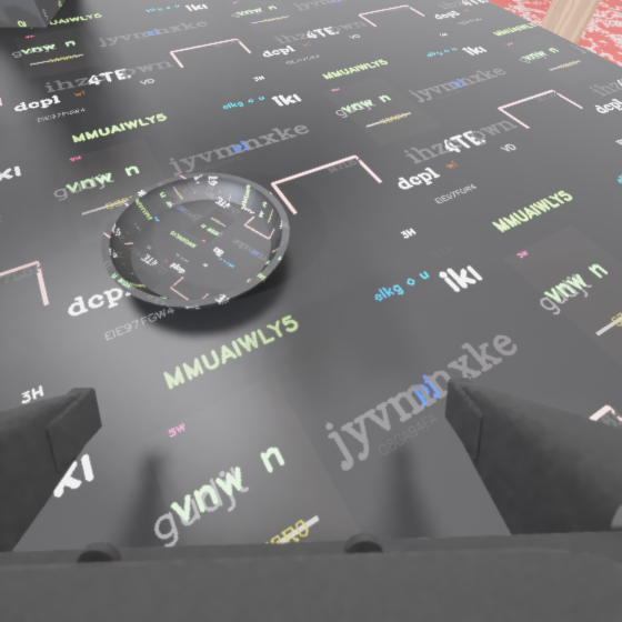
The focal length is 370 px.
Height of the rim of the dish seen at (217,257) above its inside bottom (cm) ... 1 cm
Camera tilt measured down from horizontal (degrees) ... 57°
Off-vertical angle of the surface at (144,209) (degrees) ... 34°
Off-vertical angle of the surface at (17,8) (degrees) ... 0°
